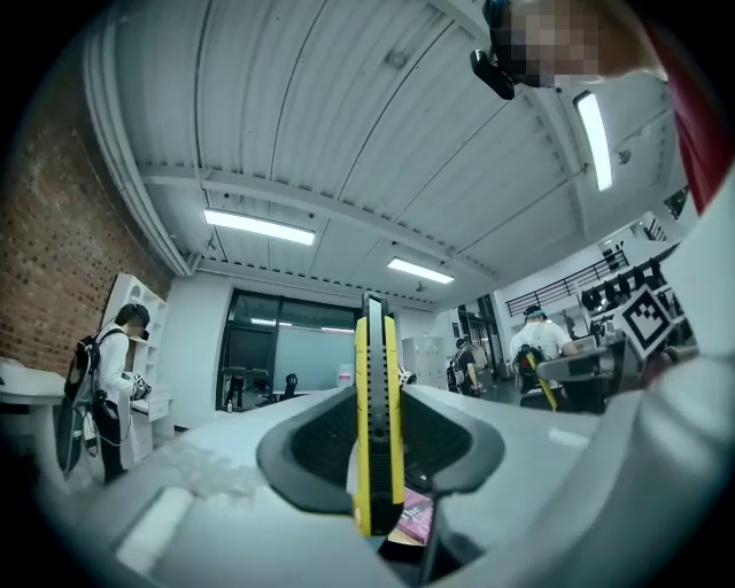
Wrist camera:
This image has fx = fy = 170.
The camera's distance to point (478, 238) is greater than its distance to point (397, 188) by 0.6 m.
The distance of point (346, 245) from point (450, 175) is about 1.6 m.
Of point (450, 175) and point (369, 267), the one with the larger depth is point (369, 267).
